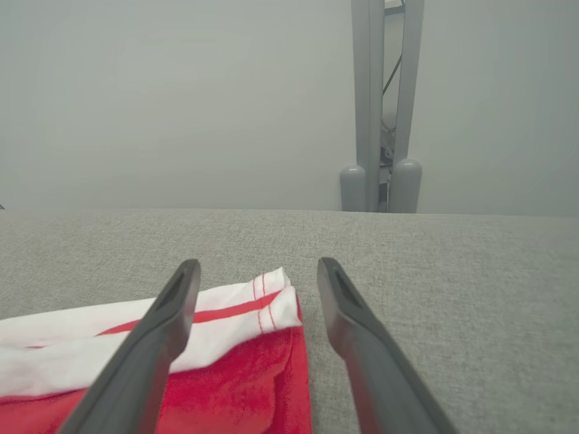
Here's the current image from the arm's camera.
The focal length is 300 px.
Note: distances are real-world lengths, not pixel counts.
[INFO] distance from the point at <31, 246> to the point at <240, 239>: 20.5 centimeters
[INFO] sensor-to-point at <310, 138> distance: 46.7 centimeters
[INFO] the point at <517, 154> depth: 42.8 centimeters
